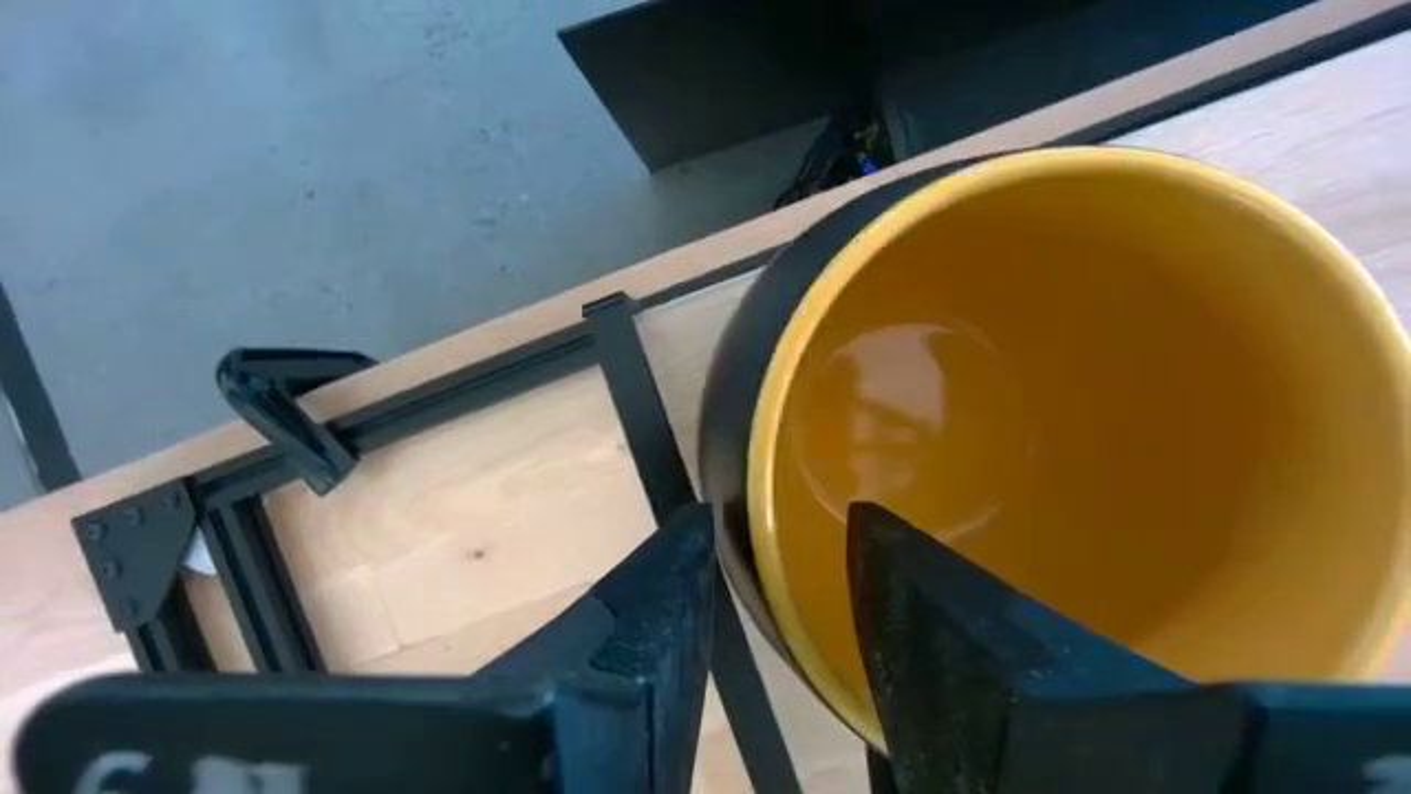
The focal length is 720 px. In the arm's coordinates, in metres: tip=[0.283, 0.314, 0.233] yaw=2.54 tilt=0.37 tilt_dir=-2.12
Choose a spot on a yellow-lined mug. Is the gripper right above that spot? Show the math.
Yellow-lined mug: pixel (1065, 353)
Where the gripper would land: (777, 529)
Offset right in the picture ~ 0.060 m
Offset up in the picture ~ 0.030 m
Picture right, in the arm's axes = (cos(yaw), sin(yaw)) = (cos(2.54), sin(2.54)) = (-0.824, 0.566)
Picture up, in the arm's axes = (-sin(yaw), cos(yaw)) = (-0.566, -0.824)
Move = offset right * picture right + offset up * picture up = 0.060 * (-0.824, 0.566) + 0.030 * (-0.566, -0.824) = (-0.066, 0.009) m
Goal = tip + move = (0.283, 0.314) + (-0.066, 0.009) = (0.217, 0.323) m
Distance to move = sqrt((-0.066)**2 + 0.009**2) = 0.067 m
Lined up (within 0.02 m)? 0.067 >= 0.02, so no
